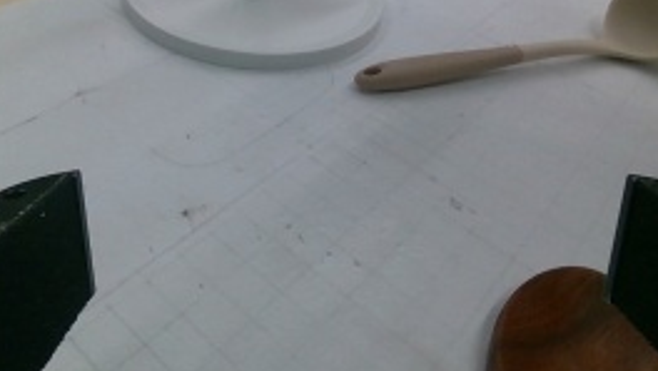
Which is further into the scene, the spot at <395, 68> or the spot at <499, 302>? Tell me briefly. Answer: The spot at <395, 68> sits farther back.
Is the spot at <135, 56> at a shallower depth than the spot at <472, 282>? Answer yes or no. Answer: No.
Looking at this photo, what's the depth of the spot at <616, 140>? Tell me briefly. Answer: Roughly 0.372 metres from the viewpoint.
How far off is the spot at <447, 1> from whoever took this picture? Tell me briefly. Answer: About 0.483 metres.
